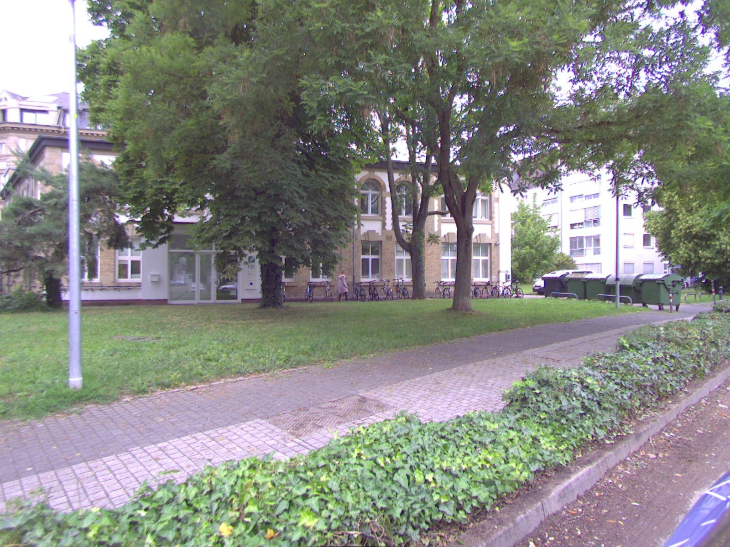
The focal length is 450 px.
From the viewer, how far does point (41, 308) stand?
16355mm

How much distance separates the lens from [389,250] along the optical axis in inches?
1029

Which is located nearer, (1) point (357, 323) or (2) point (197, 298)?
(1) point (357, 323)

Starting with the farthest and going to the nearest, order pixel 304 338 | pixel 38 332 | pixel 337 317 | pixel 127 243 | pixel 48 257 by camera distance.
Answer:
pixel 127 243, pixel 48 257, pixel 337 317, pixel 38 332, pixel 304 338

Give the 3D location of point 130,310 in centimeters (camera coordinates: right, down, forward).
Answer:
(-872, 132, 1669)

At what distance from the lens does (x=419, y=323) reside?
1114 centimetres

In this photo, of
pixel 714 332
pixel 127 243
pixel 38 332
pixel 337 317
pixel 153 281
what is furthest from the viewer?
pixel 153 281

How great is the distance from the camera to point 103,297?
20.5 metres

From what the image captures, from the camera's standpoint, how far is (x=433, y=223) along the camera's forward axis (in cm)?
2675

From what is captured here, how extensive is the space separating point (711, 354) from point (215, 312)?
13344 millimetres

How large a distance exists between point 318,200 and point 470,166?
6.60 m

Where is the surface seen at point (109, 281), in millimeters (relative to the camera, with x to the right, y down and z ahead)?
(-12654, 396, 22187)

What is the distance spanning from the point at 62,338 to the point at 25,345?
1.12m

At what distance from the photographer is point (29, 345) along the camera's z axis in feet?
27.8

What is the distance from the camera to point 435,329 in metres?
10.1

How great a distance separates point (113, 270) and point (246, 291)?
683cm

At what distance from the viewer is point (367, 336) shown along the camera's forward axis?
28.5 ft

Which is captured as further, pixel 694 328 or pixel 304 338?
pixel 304 338

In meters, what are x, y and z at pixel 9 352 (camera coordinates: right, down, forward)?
(-5.90, 1.27, 7.43)

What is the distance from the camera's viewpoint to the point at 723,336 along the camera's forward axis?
685 centimetres

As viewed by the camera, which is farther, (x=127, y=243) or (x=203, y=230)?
(x=127, y=243)

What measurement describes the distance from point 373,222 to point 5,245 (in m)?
16.8

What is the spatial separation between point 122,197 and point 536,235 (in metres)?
36.3
